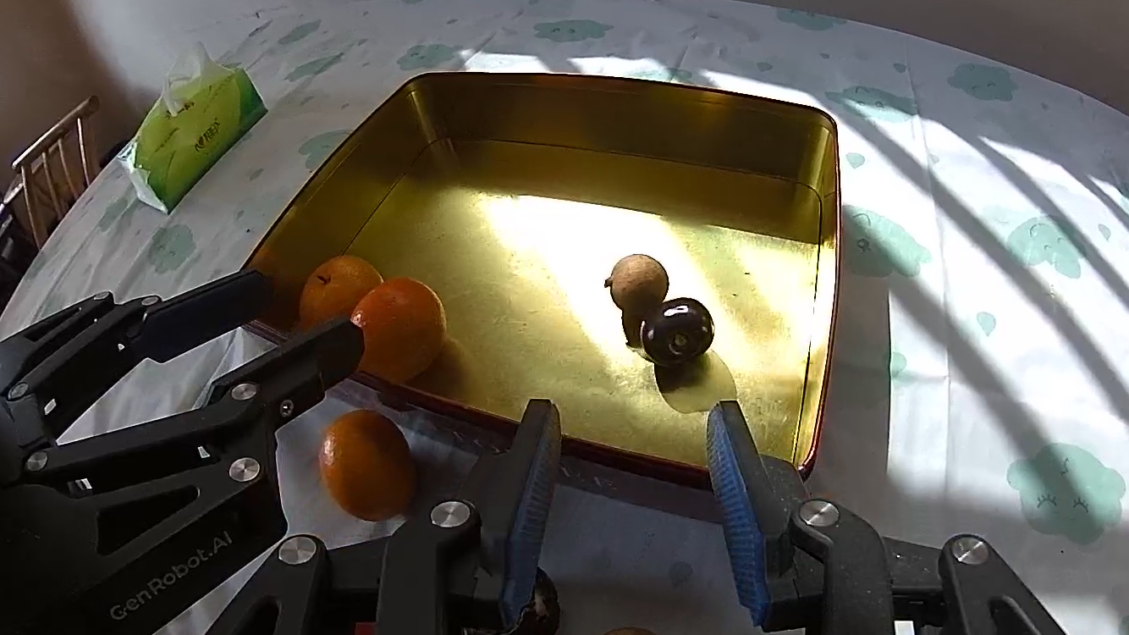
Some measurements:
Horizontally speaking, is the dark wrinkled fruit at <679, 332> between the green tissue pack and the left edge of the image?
no

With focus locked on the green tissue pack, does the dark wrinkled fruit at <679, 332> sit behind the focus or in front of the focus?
in front of the focus

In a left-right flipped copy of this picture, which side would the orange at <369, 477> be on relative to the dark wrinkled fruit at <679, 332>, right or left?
right

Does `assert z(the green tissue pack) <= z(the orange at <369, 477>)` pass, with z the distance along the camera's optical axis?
no

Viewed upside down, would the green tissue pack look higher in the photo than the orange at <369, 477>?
no

